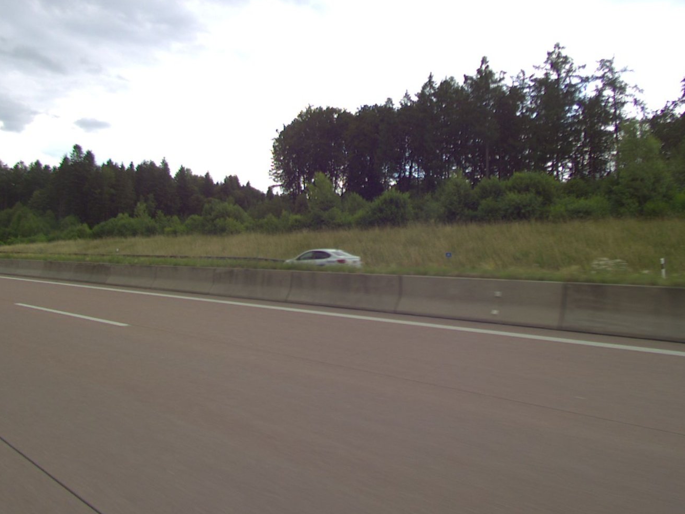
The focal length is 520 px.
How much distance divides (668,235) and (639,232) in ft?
5.99

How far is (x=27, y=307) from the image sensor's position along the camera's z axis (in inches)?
539

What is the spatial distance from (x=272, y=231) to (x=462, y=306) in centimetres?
4721

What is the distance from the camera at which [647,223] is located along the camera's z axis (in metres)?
31.7

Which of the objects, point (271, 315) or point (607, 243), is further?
point (607, 243)

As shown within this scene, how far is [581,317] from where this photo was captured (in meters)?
8.88

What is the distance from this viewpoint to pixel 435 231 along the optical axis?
41.8 m

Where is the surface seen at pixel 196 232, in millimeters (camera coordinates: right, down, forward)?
(-18977, -3172, 68176)

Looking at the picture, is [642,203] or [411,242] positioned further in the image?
[411,242]

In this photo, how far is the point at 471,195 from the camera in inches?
1777

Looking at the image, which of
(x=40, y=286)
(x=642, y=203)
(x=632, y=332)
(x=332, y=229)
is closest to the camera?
(x=632, y=332)

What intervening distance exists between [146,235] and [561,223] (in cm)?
5613

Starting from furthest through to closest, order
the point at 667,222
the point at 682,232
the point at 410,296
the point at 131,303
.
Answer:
the point at 667,222 → the point at 682,232 → the point at 131,303 → the point at 410,296

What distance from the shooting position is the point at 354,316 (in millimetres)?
11319

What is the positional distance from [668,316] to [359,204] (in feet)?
215

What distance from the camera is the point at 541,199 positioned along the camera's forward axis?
4019 centimetres

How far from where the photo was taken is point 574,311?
902cm

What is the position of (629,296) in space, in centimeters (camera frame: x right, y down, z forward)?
(466, 62, 852)

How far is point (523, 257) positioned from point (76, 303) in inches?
1024

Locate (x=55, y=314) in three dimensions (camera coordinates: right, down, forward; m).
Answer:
(-6.53, 1.28, 11.99)

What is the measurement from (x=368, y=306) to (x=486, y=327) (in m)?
3.10

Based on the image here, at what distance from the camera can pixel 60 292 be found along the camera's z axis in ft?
60.4

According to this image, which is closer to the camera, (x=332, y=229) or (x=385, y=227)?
(x=385, y=227)
